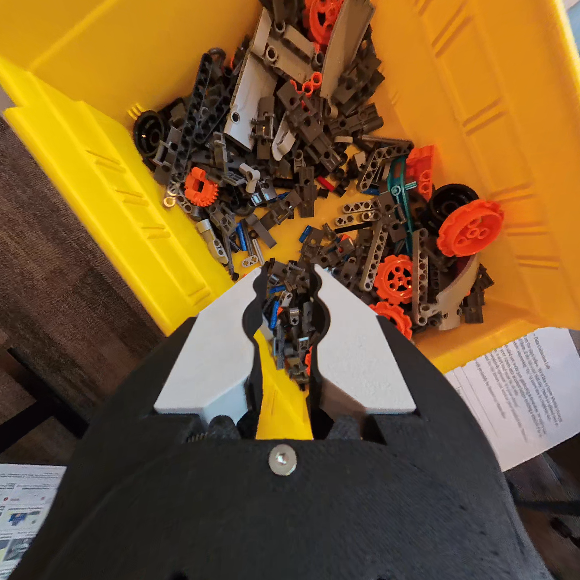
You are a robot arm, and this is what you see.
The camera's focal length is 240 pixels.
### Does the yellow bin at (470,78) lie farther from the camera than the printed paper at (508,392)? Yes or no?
No.

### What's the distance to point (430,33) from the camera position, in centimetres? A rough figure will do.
14 centimetres.

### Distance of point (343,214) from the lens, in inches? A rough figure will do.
8 inches.

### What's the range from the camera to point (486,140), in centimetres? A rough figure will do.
14 centimetres.

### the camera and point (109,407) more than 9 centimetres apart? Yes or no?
No.

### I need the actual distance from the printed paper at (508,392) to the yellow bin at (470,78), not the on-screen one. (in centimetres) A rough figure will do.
27 centimetres.

